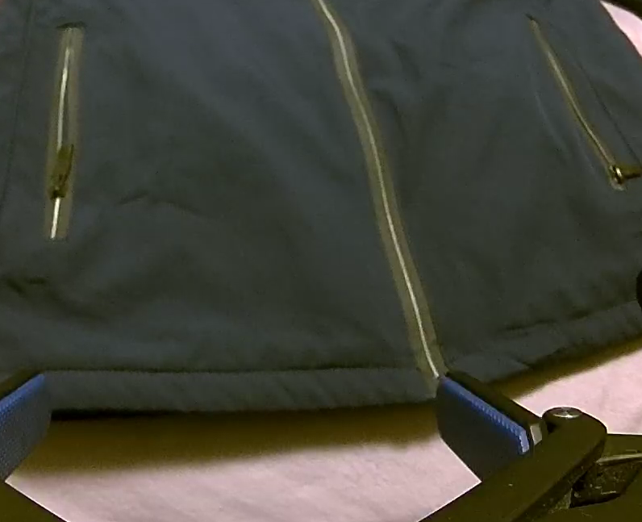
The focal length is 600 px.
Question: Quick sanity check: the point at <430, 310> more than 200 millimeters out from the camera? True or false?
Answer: True.

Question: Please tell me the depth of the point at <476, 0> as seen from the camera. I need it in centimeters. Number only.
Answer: 43.1

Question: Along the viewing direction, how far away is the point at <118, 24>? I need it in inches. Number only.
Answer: 13.8

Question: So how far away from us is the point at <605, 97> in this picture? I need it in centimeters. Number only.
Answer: 41.4

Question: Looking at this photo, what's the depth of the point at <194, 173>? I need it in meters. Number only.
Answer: 0.300

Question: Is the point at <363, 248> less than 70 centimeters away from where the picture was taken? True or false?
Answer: True.

